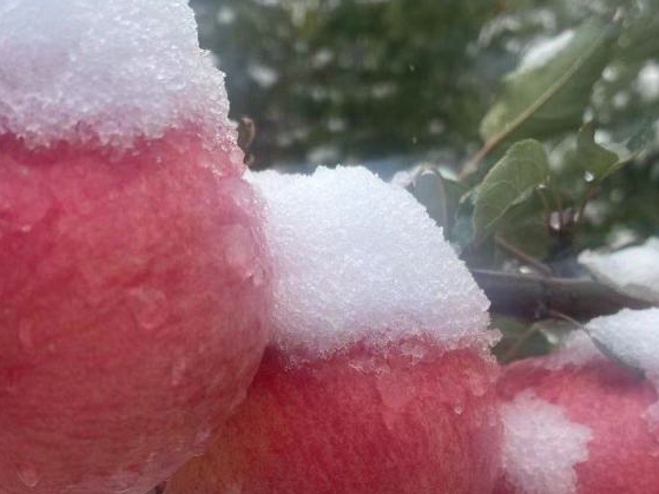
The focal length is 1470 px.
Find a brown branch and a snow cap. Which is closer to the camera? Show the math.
Brown branch: at (552, 296), depth ≈ 42.8 cm
Snow cap: at (362, 267), depth ≈ 34.6 cm
Compare the depths: 34.6 < 42.8
Closer: snow cap
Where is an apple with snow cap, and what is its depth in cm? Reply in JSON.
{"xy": [347, 409], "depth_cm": 34.0}
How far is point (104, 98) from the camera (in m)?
0.286
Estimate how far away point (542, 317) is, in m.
0.430
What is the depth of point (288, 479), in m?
0.342
